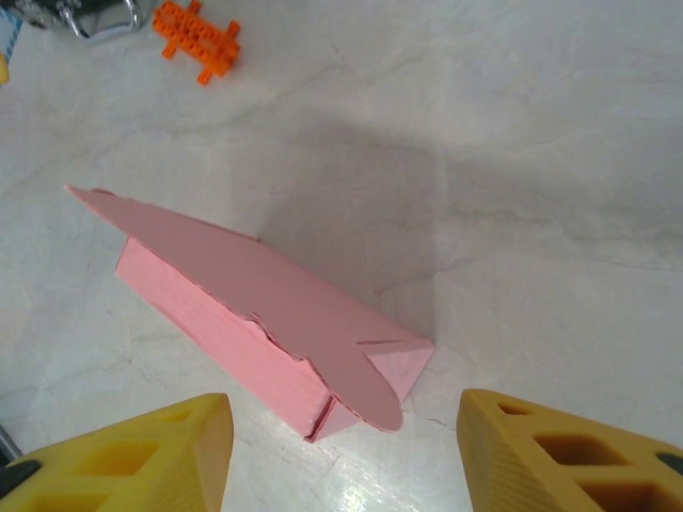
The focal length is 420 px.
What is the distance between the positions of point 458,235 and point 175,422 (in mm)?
204

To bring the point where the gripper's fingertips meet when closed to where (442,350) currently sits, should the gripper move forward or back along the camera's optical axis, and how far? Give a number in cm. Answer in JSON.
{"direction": "forward", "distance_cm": 15.0}

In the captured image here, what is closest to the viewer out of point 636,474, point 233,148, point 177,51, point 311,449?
point 636,474

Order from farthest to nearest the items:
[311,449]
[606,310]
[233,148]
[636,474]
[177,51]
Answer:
[177,51], [233,148], [311,449], [606,310], [636,474]

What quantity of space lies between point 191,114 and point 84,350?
24.4 cm

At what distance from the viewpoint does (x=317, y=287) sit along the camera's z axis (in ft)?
0.832

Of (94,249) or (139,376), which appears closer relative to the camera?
(139,376)

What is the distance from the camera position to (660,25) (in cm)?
21.5

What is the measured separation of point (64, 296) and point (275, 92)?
0.301 meters

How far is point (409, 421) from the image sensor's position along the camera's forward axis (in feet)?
0.804

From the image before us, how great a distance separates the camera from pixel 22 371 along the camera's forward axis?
0.440 meters

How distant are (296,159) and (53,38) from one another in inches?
16.76

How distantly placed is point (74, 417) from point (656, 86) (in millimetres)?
506

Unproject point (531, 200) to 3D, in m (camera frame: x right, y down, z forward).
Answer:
(0.108, -0.032, 0.232)

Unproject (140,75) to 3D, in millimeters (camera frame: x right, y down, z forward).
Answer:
(-198, -184, 419)

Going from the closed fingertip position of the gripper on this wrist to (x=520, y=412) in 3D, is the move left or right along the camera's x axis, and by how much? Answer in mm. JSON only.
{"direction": "right", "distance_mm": 33}

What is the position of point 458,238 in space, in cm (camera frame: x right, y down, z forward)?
(7.2, -1.1, 24.8)

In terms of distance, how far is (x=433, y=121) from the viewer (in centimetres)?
26.5

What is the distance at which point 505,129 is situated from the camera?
0.800ft

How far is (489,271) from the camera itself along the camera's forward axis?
237 millimetres

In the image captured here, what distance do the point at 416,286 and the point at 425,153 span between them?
85 mm

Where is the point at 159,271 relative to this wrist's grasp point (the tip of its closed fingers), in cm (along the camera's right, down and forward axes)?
(-9.1, -2.8, 11.9)

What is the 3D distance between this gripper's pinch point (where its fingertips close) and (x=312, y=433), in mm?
78

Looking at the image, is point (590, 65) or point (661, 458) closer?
point (661, 458)

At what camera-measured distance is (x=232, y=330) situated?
0.185m

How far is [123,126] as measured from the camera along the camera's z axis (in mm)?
420
